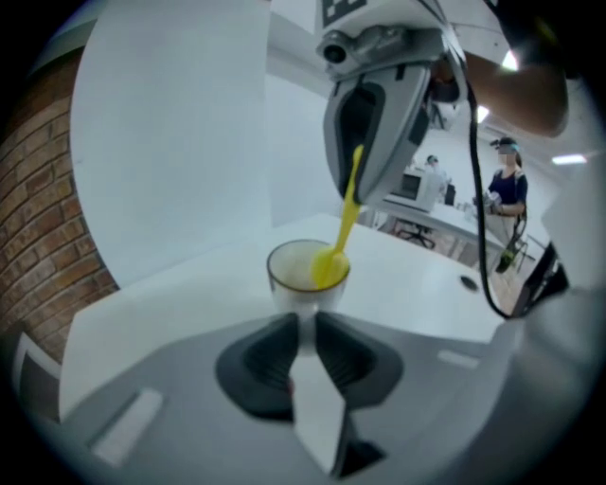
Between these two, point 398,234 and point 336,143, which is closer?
point 336,143

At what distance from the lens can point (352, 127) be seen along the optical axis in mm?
98

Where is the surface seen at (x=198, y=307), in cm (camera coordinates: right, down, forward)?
(-15.5, 9.6, 17.2)

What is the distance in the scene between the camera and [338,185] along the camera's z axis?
10.2 cm

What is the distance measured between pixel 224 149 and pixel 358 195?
30.0 centimetres

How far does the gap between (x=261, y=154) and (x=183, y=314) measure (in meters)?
0.355

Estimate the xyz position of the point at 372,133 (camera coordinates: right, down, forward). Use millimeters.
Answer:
(42, -67, 70)

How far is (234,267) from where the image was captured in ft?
0.847

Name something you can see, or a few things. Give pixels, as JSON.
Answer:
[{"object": "cup", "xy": [292, 273]}]

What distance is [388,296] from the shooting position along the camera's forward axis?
0.665ft

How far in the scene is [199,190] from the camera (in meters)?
0.243

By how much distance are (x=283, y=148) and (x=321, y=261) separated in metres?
0.564

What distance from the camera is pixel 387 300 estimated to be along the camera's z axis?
7.65 inches

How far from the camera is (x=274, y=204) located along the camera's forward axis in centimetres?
59.3

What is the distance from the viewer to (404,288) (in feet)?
0.701

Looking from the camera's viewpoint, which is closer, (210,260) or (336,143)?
(336,143)

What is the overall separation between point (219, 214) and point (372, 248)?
367 millimetres

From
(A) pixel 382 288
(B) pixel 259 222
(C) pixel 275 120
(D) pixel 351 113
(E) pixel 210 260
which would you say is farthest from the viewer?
(C) pixel 275 120
